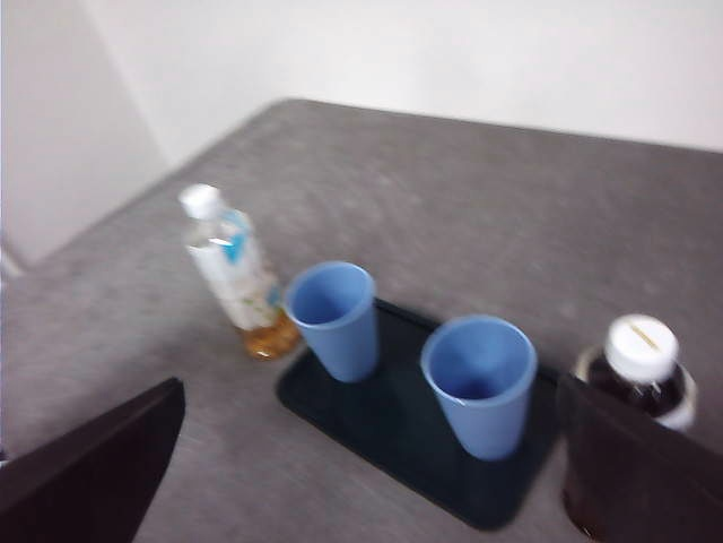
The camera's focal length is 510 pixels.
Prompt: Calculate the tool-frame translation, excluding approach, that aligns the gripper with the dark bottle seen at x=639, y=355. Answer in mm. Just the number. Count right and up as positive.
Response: (139, -66)

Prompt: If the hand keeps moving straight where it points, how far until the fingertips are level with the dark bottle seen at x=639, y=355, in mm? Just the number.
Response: 128

